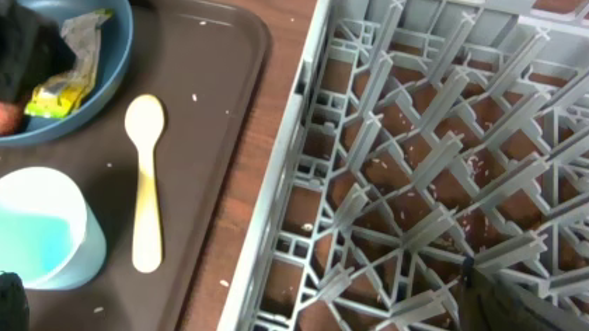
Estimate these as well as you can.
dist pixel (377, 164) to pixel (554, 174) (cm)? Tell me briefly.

Estimated: 13.7cm.

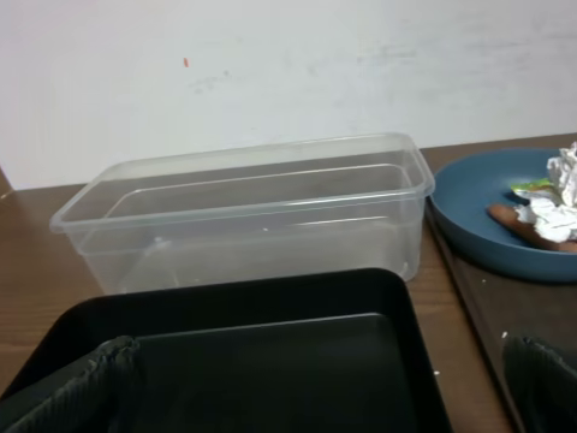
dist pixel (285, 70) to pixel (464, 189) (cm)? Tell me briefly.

Estimated: 29.6cm.

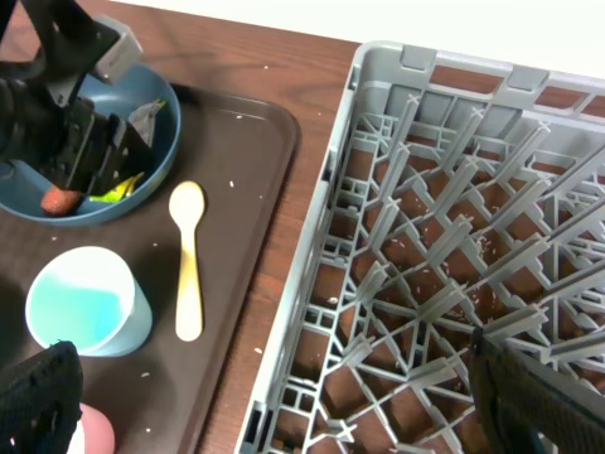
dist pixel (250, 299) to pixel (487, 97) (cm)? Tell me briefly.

Estimated: 28.8cm.

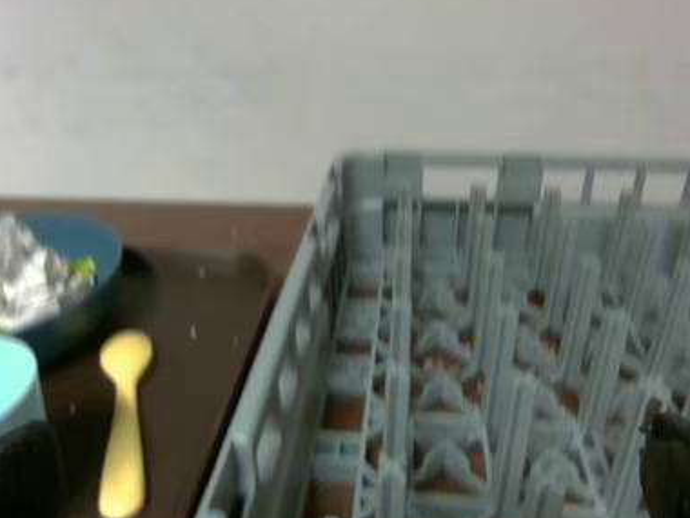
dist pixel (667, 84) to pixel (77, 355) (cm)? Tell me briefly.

Estimated: 55.3cm.

